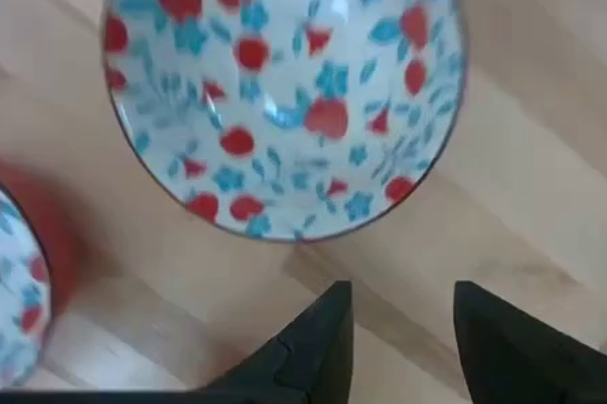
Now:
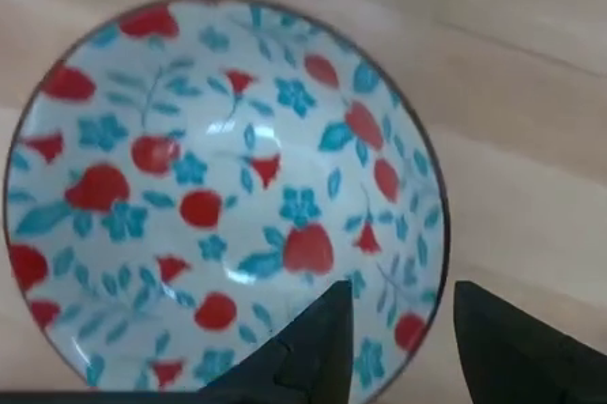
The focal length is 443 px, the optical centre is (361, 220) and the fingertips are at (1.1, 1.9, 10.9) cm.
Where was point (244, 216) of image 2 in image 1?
[283, 73]
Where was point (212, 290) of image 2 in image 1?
[239, 123]
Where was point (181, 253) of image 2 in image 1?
[223, 84]
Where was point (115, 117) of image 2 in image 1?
out of view
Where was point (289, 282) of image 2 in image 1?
[303, 138]
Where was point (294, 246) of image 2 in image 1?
[316, 112]
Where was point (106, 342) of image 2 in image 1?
[153, 125]
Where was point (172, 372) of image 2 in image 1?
[196, 169]
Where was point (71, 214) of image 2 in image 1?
[156, 9]
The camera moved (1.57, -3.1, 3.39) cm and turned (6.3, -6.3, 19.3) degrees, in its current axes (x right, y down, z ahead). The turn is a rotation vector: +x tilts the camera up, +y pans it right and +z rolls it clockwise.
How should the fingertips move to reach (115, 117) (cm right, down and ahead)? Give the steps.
In image 1: out of view, so can't triangulate
Depth by eye ≈ 12.7 cm
Right of the camera = (x − centre x) × depth ÷ focal length = (115 − 361) × 12.7 ÷ 443 = -7.1 cm
Down from the camera = (y − centre y) × depth ÷ focal length = (117 − 220) × 12.7 ÷ 443 = -3.0 cm
Offset = (right, down, depth) − fingertips = (-7.1, -3.0, 12.7) − (1.1, 1.9, 10.9) = (-8.2, -4.9, 1.8) cm
If I closed now, would that point be between the fingertips? no
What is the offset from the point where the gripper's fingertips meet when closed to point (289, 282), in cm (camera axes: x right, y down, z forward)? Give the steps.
In image 1: (303, 138)
Lens distortion: small
Without the rotation = (303, 138) rotated by (-6.3, 6.3, -19.3) degrees = (336, 202)
Shift in y = 202 − 282 = -80 px
Pixels from centre = 202 − 220 = -18 px
Depth = (focal length × move down − pixels from centre × move ahead) ÷ shift = (443 × (-3.1) − (-18) × 3.39) ÷ (-80) = (-1373.3 − (-61.02)) ÷ (-80) = -1312.28 ÷ (-80) = 16.4 cm
Right of the camera = (x − centre x) × depth ÷ focal length = (289 − 361) × 16.4 ÷ 443 = -2.7 cm
Down from the camera = (y − centre y) × depth ÷ focal length = (282 − 220) × 16.4 ÷ 443 = 2.3 cm
Offset = (right, down, depth) − fingertips = (-2.7, 2.3, 16.4) − (1.1, 1.9, 10.9) = (-3.8, 0.4, 5.5) cm
If I closed now, would that point be between the fingertips? no
